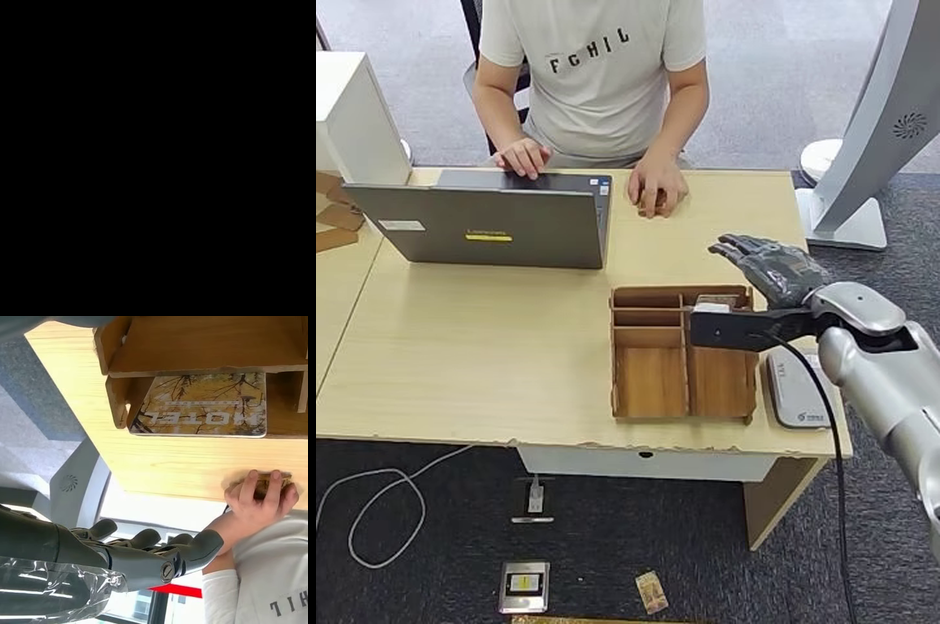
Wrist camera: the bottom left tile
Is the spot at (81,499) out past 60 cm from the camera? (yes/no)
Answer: yes
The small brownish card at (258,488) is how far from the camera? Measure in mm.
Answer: 505 mm
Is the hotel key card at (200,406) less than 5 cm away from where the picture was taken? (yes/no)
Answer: no
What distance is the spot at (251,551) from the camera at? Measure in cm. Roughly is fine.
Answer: 76 cm
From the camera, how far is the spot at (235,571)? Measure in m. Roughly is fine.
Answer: 0.75 m
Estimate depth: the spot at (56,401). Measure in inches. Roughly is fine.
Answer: 69 in
